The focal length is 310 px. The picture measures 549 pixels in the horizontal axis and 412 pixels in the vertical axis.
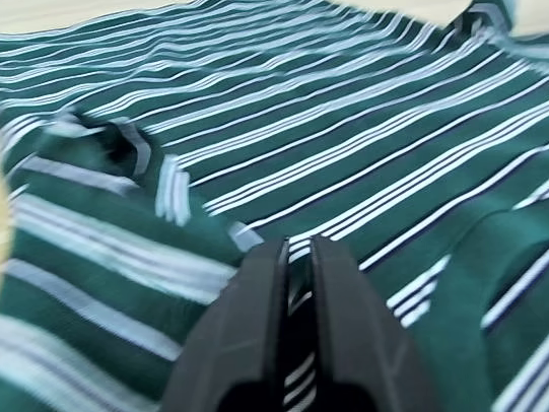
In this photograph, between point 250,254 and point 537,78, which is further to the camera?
point 537,78

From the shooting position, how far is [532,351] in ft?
0.25

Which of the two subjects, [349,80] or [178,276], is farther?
[349,80]

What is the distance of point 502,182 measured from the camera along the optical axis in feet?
0.42

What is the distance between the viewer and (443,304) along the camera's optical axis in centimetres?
8.5

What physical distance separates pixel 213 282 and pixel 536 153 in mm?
155

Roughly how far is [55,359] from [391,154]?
0.465ft

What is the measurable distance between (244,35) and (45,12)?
8.72 inches

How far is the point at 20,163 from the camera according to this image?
0.418ft

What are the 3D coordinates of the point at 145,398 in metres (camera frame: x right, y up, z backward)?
(-0.030, -0.045, -0.073)

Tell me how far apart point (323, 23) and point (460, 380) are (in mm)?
285

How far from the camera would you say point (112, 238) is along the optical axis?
103mm

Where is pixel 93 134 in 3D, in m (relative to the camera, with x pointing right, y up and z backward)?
(-0.075, 0.030, -0.133)

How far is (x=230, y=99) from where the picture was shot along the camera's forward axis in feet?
0.60

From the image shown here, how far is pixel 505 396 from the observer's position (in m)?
0.07

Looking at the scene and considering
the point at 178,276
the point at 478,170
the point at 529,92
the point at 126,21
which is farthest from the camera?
the point at 126,21

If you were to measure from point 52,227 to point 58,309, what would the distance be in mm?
32

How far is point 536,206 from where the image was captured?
106 millimetres

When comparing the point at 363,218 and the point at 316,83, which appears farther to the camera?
the point at 316,83

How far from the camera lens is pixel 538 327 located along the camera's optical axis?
0.08m

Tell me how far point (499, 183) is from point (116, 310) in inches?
5.90

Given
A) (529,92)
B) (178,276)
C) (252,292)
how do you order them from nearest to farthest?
(252,292), (178,276), (529,92)

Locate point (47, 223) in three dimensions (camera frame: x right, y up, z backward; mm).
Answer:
(-77, -6, -108)
